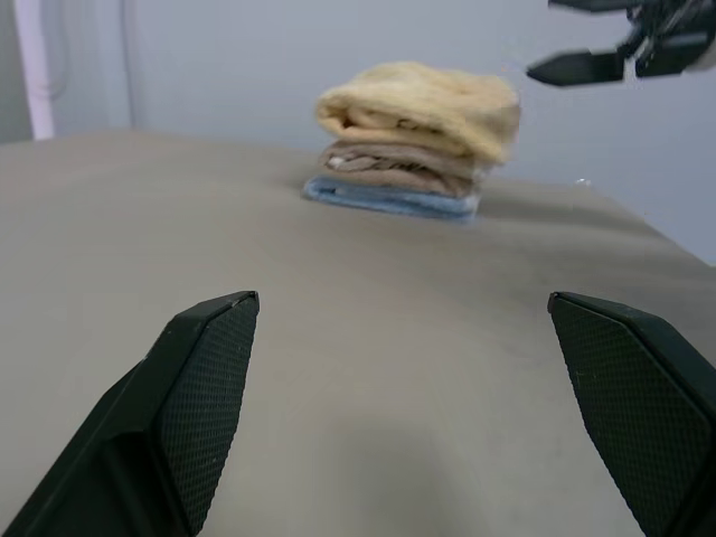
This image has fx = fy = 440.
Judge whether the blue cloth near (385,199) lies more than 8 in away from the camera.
Yes

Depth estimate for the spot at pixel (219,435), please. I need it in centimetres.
The depth is 7.7 cm.

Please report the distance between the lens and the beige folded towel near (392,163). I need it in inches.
The beige folded towel near (392,163) sits about 15.5 in away.

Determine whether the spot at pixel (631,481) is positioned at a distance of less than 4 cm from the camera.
No

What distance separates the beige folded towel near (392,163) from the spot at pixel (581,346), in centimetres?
roughly 32.2 cm

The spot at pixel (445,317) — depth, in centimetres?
The camera is 24.4 cm from the spot at pixel (445,317).

